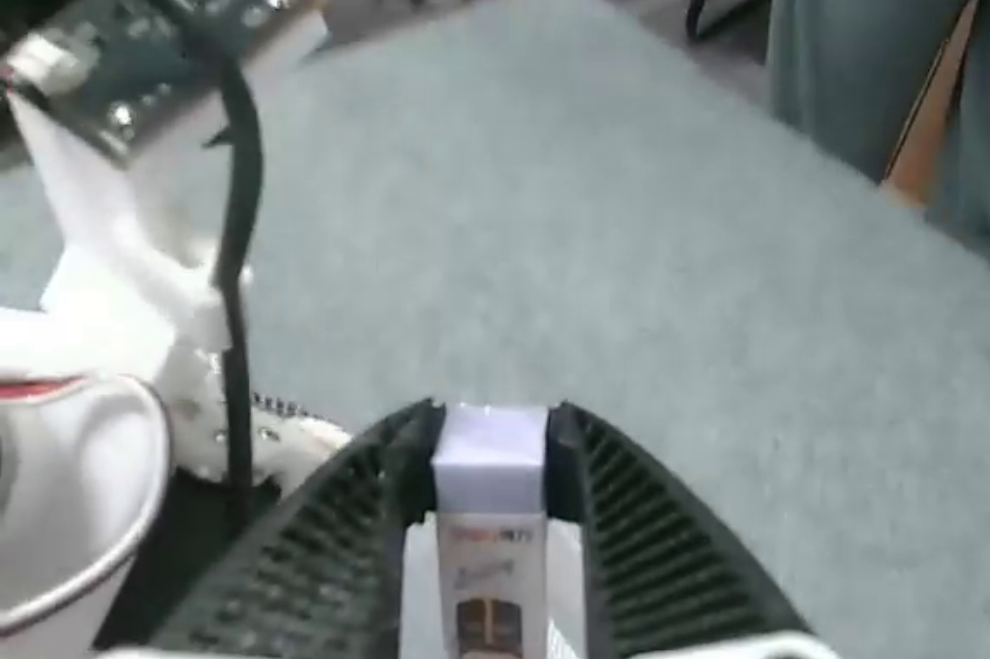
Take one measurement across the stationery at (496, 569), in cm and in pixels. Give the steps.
Actual size ~ 1.8 cm
Opposite edges: (438, 569), (546, 569)
Apparent size = 546 - 438 = 108 px
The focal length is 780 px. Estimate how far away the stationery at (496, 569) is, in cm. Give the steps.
Distance = focal length * actual size / apparent size = 780 * 1.8 / 108 = 13.0 cm
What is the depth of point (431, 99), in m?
0.62
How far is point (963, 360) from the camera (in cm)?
45.9
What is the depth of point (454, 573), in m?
0.13
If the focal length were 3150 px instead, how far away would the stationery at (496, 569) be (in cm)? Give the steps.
Distance = focal length * actual size / apparent size = 3150 * 1.8 / 108 = 52.5 cm
